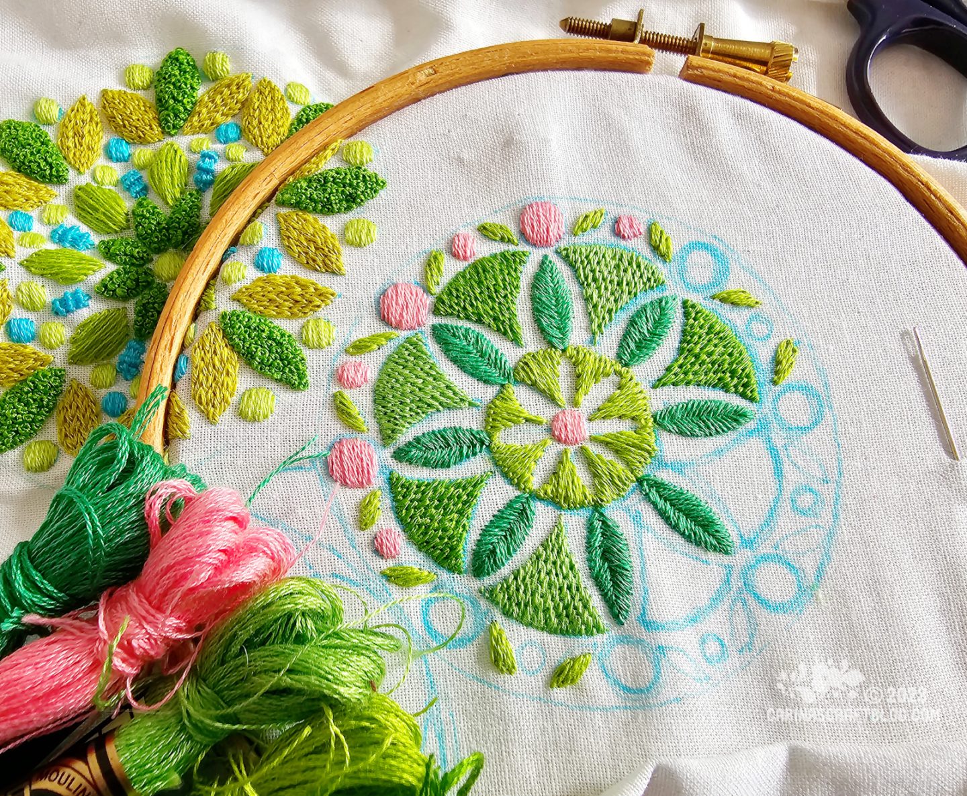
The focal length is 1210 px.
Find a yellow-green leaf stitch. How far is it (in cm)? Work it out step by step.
Pixel: (283, 296)
Edge pixels: (232, 296), (334, 296)
Apparent size = 334 - 232 = 102 px
Actual size ~ 2.1 cm
Distance from the camera = focal length * actual size / apparent size = 1210 * 2.1 / 102 = 24.9 cm
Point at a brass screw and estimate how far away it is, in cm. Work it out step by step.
Pixel: (694, 45)
Edge pixels: (561, 20), (793, 61)
Apparent size = sqrt((793 - 561)**2 + (61 - 20)**2) = 236 px
Actual size ~ 5.5 cm
Distance from the camera = focal length * actual size / apparent size = 1210 * 5.5 / 236 = 28.2 cm
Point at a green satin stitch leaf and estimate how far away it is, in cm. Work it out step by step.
Pixel: (610, 564)
Edge pixels: (597, 509), (624, 623)
Apparent size = sqrt((624 - 597)**2 + (623 - 509)**2) = 117 px
Actual size ~ 2.3 cm
Distance from the camera = focal length * actual size / apparent size = 1210 * 2.3 / 117 = 23.8 cm
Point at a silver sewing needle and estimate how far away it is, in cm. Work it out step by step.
Pixel: (936, 397)
Edge pixels: (914, 327), (957, 461)
Apparent size = sqrt((957 - 914)**2 + (461 - 327)**2) = 141 px
Actual size ~ 2.8 cm
Distance from the camera = focal length * actual size / apparent size = 1210 * 2.8 / 141 = 24.0 cm
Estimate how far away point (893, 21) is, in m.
0.301
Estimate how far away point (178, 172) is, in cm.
27.6
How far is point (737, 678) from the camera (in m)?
0.231
